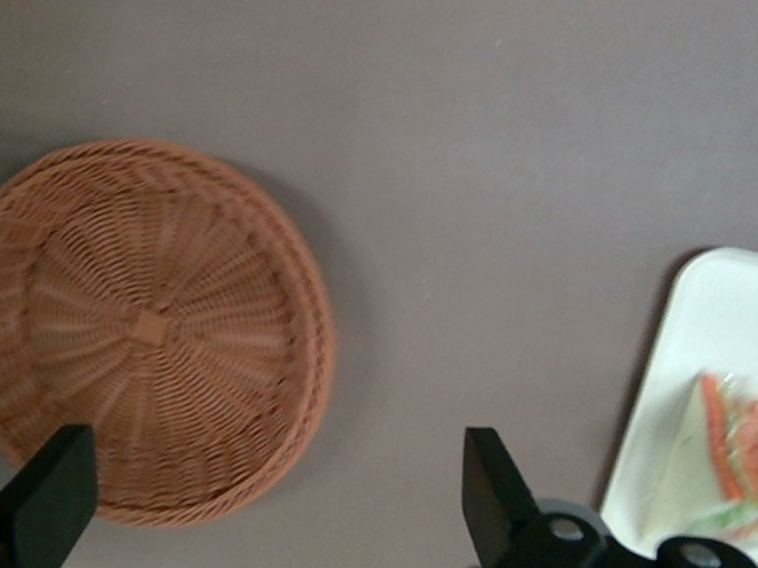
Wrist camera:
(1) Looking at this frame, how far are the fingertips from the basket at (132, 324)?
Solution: Close to 0.356 m.
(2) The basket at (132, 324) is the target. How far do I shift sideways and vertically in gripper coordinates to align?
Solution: Move the gripper 0.142 m left and 0.072 m down.
